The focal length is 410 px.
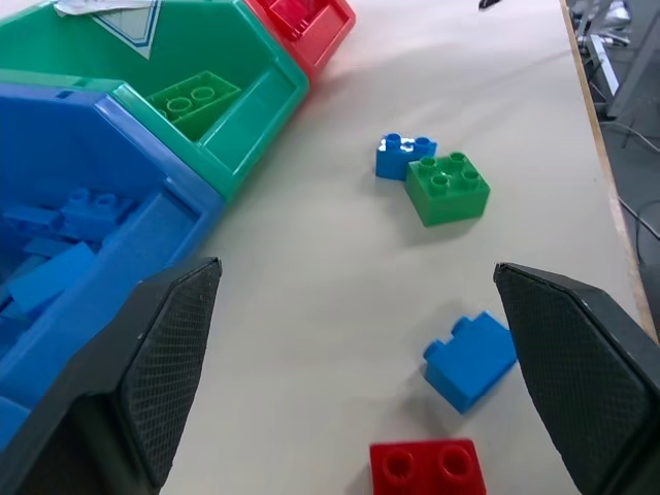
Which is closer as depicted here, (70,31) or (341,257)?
(341,257)

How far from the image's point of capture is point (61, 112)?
0.534 ft

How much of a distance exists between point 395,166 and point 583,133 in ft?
0.410

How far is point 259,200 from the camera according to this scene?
0.232 meters

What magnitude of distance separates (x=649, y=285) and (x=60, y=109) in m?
0.255

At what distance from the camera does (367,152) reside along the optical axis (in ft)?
0.840

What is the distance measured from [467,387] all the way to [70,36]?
1.023 ft

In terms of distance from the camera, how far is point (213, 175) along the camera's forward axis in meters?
0.185

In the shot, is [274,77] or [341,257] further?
[274,77]

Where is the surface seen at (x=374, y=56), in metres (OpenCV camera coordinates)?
(0.039, -0.166, 0.349)

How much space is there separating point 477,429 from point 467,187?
11.3 cm

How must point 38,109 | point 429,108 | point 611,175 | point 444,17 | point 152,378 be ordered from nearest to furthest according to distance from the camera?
point 152,378
point 38,109
point 611,175
point 429,108
point 444,17

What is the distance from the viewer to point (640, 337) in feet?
0.217

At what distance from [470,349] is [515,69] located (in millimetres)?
260

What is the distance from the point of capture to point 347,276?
0.624 ft

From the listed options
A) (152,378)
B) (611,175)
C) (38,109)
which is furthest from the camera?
(611,175)

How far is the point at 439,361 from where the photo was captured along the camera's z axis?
144 millimetres

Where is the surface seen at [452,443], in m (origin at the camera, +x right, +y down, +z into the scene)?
(0.036, 0.057, 0.118)

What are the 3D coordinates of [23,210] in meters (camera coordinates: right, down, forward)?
(-0.161, -0.020, 0.212)

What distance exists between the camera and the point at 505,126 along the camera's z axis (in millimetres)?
263

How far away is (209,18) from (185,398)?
0.251m

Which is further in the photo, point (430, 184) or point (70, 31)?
point (70, 31)

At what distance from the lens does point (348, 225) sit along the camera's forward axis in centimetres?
21.4
